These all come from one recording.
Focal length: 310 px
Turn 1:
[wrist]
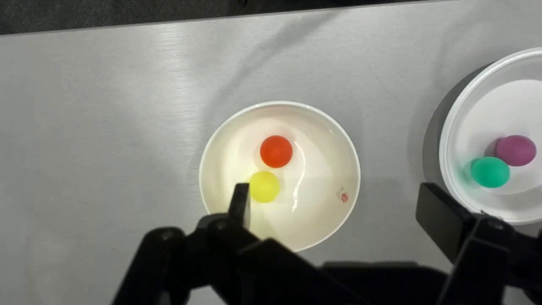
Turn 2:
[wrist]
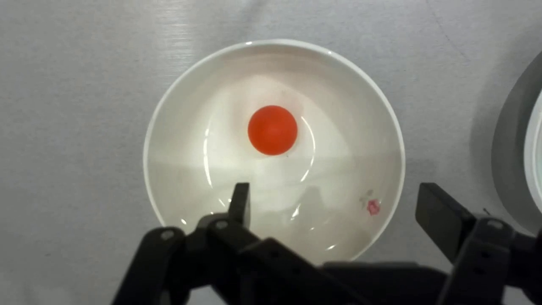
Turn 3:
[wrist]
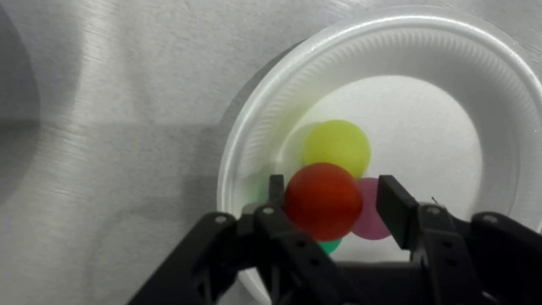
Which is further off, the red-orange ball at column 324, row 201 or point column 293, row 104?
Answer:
I'd go with point column 293, row 104.
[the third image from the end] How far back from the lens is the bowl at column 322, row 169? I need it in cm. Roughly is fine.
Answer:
It's about 40 cm away.
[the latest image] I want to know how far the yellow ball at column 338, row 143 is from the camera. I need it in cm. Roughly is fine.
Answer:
Estimated at 19 cm.
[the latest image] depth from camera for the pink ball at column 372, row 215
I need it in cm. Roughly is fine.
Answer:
It's about 18 cm away.
